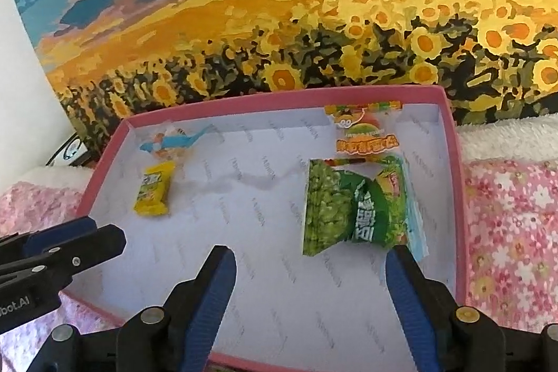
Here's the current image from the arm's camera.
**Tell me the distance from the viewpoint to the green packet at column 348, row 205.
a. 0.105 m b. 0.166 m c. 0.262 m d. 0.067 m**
b

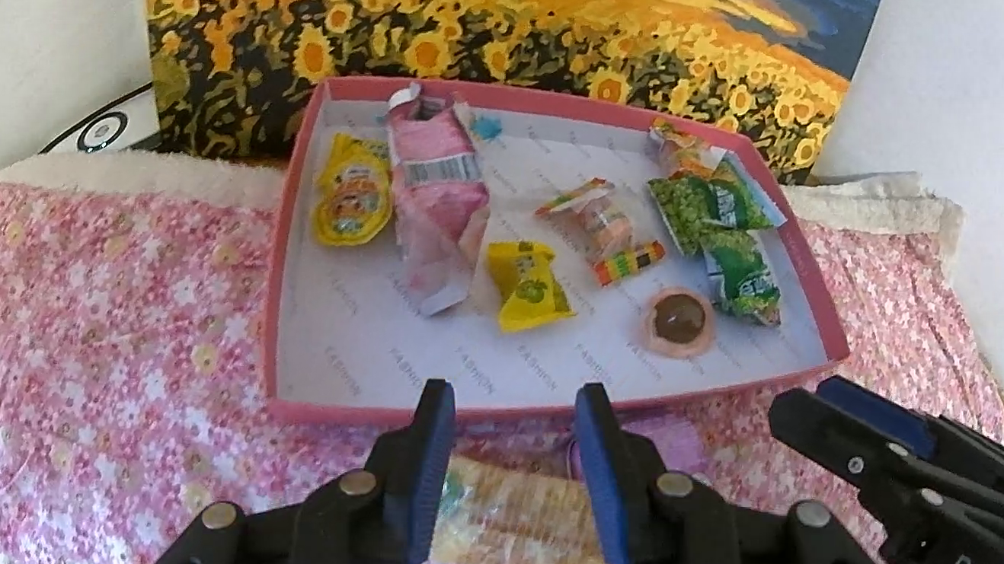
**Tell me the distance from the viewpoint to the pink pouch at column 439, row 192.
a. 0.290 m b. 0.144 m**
b

